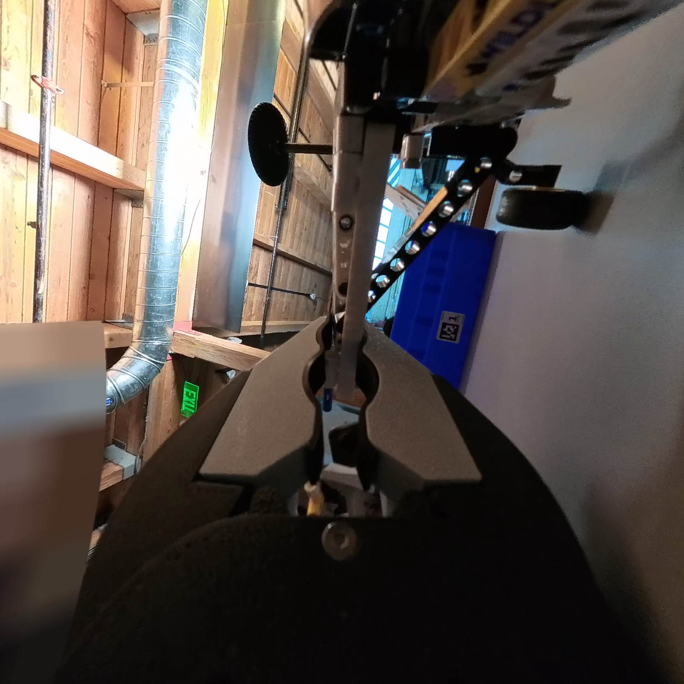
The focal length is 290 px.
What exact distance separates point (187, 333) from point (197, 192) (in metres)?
1.208

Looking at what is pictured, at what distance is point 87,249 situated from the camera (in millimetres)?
2277

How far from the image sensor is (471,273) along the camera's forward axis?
0.380 metres

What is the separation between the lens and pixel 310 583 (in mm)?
45

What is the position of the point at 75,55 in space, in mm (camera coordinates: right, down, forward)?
(-1807, -1947, 1947)

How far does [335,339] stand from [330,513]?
0.627ft

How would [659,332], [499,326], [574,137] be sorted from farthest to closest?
[499,326] > [574,137] > [659,332]

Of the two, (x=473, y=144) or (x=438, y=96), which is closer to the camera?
(x=438, y=96)

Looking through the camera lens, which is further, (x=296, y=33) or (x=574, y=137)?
(x=296, y=33)

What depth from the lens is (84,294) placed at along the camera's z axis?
232.7 centimetres

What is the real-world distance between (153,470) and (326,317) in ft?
0.263

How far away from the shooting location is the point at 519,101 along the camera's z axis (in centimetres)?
7.0

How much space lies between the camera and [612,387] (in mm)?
72

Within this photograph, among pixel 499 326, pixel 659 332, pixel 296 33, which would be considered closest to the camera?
pixel 659 332

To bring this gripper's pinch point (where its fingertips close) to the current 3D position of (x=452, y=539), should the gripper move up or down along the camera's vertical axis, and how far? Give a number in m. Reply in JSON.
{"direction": "down", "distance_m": 0.049}

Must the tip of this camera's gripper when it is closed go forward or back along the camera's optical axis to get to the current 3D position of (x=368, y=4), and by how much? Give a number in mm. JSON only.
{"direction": "back", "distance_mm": 96}

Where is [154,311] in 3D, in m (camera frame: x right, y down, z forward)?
(-1.372, -0.223, 2.099)

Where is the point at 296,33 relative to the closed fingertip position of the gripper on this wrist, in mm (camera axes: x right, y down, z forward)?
(-576, -3866, 3459)

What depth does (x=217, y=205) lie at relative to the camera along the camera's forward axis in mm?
2544

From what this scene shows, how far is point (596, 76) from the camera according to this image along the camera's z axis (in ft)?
0.457

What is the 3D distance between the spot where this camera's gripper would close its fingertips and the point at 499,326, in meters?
0.139

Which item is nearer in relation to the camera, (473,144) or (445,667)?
(445,667)

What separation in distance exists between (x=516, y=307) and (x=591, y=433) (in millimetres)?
125

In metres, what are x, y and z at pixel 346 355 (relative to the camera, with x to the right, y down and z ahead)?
(0.002, 0.005, 0.115)

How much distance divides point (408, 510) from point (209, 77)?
10.951 ft

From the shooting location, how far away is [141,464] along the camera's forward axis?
2705mm

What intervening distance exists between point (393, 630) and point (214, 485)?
4.2 cm
